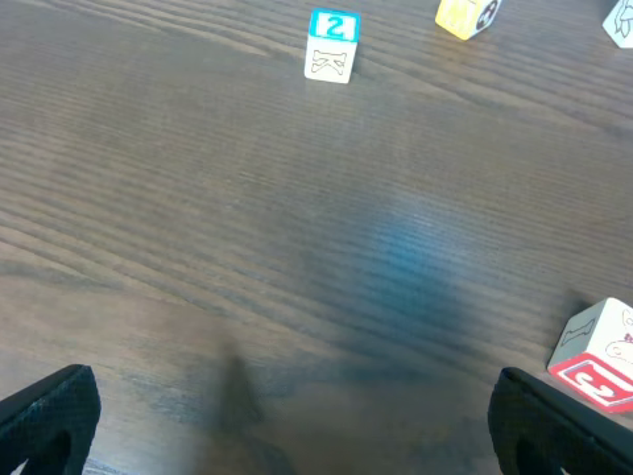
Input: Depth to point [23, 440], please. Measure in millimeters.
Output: It's about 68mm away.
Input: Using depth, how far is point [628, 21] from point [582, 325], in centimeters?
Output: Estimated: 26.0cm.
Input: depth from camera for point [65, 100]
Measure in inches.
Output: 9.7in from the camera.
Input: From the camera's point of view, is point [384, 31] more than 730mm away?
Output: no
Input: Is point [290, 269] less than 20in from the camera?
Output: yes
